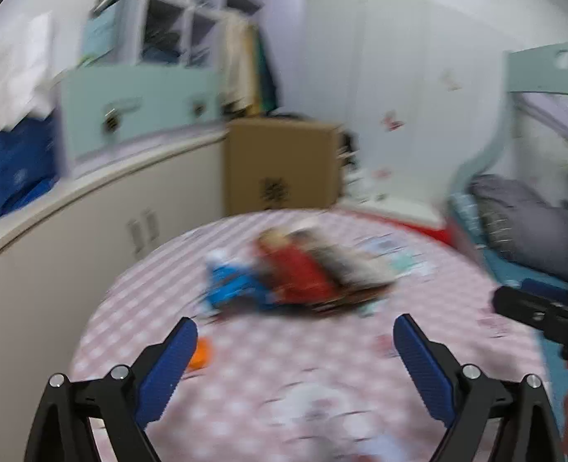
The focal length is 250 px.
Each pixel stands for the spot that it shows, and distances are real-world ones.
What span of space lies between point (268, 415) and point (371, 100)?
1.627m

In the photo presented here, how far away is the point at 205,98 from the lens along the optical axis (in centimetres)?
92.4

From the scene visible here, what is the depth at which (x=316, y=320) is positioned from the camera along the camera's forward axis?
0.251m

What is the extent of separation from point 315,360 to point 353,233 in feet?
0.847

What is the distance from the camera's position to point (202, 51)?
90.3cm

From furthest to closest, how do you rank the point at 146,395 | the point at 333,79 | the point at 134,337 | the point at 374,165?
1. the point at 374,165
2. the point at 333,79
3. the point at 134,337
4. the point at 146,395

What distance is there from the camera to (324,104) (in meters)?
1.441

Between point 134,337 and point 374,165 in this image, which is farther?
point 374,165

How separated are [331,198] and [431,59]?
1187 mm

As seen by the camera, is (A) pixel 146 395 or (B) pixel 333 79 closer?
(A) pixel 146 395

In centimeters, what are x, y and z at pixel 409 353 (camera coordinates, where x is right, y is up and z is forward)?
(5.1, -4.9, 8.5)

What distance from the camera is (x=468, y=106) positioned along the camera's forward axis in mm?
1162

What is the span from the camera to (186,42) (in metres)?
0.717

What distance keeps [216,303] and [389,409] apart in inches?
7.98

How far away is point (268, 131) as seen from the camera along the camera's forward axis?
91.6 cm

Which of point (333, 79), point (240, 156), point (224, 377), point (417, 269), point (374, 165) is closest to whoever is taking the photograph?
point (224, 377)

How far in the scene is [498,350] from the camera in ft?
0.635

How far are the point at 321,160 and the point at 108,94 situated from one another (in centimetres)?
76.0

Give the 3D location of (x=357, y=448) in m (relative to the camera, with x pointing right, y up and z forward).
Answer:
(0.053, -0.160, 0.131)

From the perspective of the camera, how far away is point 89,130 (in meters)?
0.480

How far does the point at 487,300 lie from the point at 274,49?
63.41 inches

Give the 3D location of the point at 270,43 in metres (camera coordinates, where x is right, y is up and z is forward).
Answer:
(-0.096, 1.159, 1.253)

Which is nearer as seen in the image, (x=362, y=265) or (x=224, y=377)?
(x=224, y=377)
